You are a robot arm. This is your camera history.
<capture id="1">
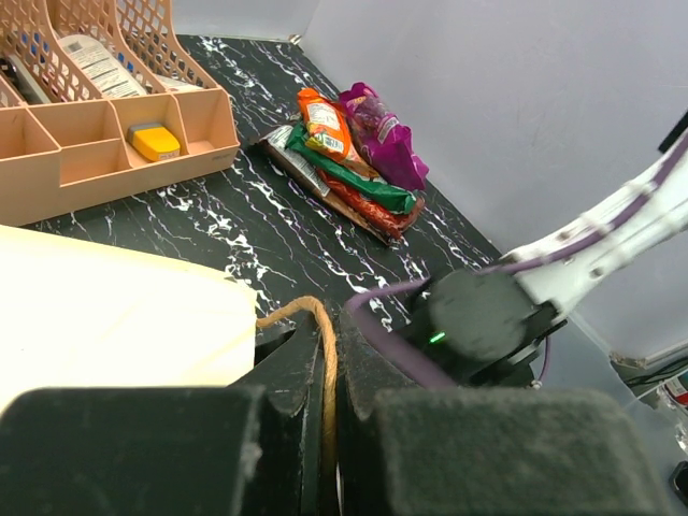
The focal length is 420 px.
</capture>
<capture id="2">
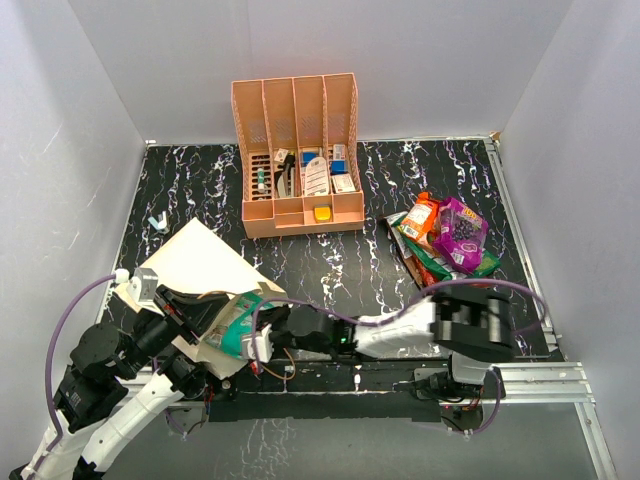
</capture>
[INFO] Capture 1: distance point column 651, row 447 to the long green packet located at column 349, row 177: 653mm.
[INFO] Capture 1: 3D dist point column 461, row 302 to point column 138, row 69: 506mm.
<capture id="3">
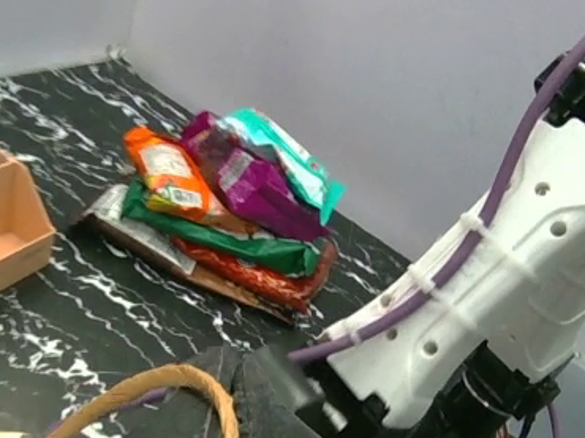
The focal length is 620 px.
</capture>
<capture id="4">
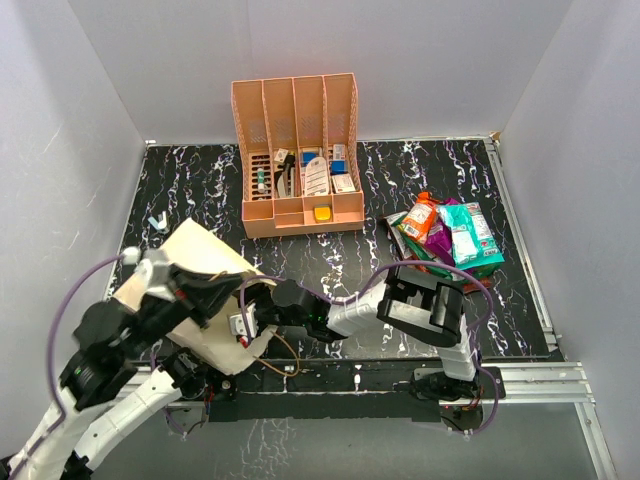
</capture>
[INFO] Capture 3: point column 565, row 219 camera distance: 317mm.
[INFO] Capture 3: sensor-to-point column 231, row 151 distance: 675mm.
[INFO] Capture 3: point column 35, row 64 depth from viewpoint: 928mm.
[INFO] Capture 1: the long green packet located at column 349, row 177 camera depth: 646mm.
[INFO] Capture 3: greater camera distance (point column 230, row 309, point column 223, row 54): Point column 223, row 54.
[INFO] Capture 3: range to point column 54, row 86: 908mm.
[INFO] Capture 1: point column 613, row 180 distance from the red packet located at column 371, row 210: 429mm.
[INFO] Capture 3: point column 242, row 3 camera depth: 960mm.
